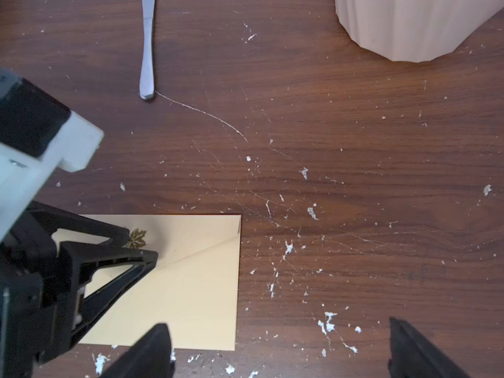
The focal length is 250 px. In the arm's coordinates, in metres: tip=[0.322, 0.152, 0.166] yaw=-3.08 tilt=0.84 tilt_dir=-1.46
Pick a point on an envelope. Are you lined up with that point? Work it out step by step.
Envelope: pixel (184, 295)
Where the gripper would land if it went straight down: (274, 315)
Error right in the image ≈ -0.087 m
Error up in the image ≈ 0.015 m
Image right, in the arm's axes = (cos(yaw), sin(yaw)) = (cos(-3.08), sin(-3.08)) = (-0.998, -0.062)
Image up, in the arm's axes = (-sin(yaw), cos(yaw)) = (0.062, -0.998)
Move = error right * image right + error up * image up = -0.087 * (-0.998, -0.062) + 0.015 * (0.062, -0.998) = (0.088, -0.010) m
Target = tip + move = (0.322, 0.152) + (0.088, -0.010) = (0.410, 0.142) m
Distance to move = sqrt(0.088^2 + (-0.010)^2) = 0.089 m
Lined up (within 0.02 m)? 0.089 >= 0.02, so no
